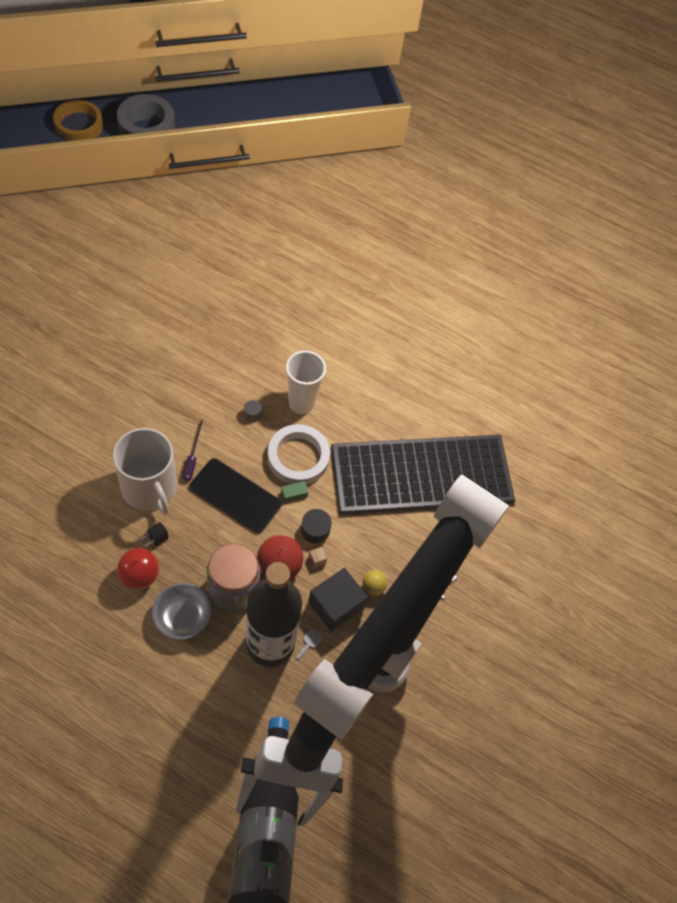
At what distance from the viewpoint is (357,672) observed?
1.070 m

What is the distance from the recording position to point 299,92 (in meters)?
2.028

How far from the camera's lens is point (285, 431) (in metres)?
1.633

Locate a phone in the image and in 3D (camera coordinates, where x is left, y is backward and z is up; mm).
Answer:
[235,495], at (170, -1585, -72)

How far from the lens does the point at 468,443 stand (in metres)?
1.664

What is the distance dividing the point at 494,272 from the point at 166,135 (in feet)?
2.227

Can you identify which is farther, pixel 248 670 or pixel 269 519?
pixel 269 519

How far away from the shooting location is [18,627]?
1.456 m

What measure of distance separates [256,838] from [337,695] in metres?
0.290

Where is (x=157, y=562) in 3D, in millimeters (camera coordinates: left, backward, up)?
(281, -1485, -171)

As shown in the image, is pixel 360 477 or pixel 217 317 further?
pixel 217 317

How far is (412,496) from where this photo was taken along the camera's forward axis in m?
1.606

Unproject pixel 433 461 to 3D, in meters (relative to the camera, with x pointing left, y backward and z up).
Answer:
(-0.162, -1.641, -0.017)

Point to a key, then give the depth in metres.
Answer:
(310,641), 1.486 metres

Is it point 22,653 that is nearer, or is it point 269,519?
point 22,653

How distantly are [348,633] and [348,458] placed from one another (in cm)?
30.0

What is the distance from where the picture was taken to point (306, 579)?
1536 mm

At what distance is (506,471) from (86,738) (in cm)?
80.0

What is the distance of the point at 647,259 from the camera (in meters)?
1.925
